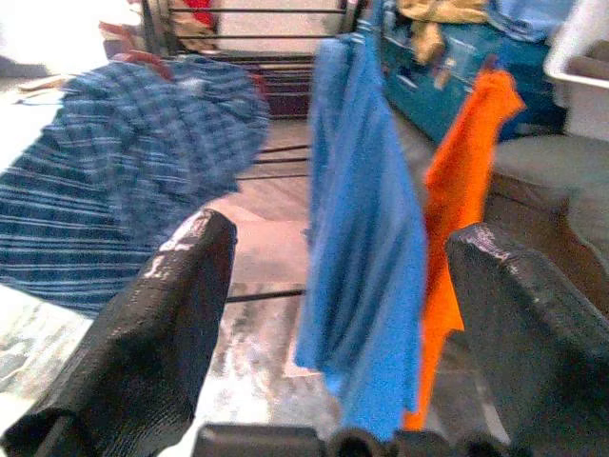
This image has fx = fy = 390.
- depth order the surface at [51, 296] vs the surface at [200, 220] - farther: the surface at [51, 296]
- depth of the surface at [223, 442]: 2 in
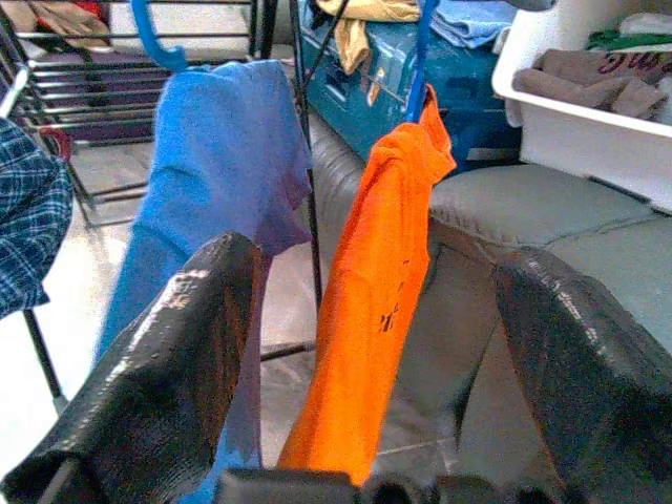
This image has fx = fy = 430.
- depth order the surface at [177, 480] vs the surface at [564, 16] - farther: the surface at [564, 16]
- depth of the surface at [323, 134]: 38 in
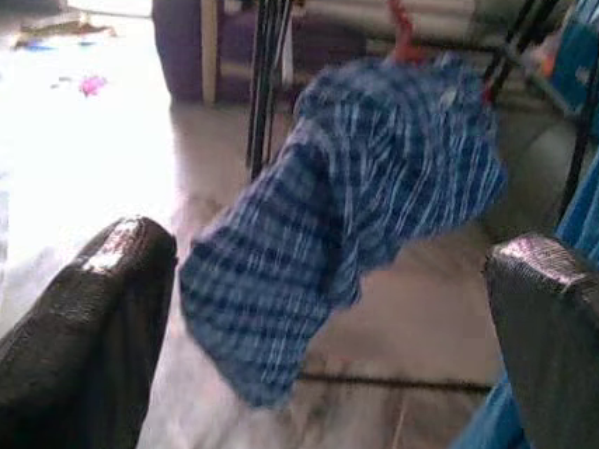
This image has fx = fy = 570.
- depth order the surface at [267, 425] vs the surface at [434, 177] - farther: the surface at [267, 425]
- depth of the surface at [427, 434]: 40 in
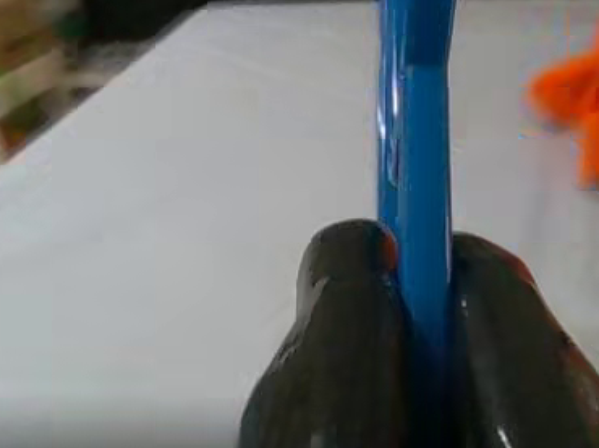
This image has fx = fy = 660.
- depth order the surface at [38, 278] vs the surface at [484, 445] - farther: the surface at [38, 278]
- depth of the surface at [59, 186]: 15 in
